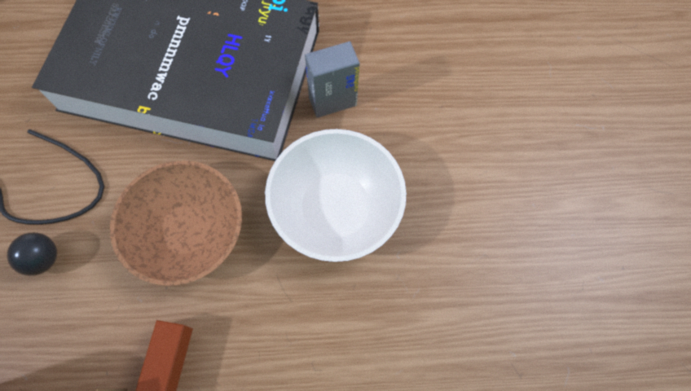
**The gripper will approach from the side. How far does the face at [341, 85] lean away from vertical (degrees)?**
0 degrees

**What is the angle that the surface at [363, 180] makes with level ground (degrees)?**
33 degrees

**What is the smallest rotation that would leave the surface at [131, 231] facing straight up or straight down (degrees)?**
43 degrees

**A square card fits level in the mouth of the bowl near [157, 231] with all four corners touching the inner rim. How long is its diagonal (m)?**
0.080 m

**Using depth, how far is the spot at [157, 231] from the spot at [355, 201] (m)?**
0.138 m

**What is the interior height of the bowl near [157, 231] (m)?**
0.021 m

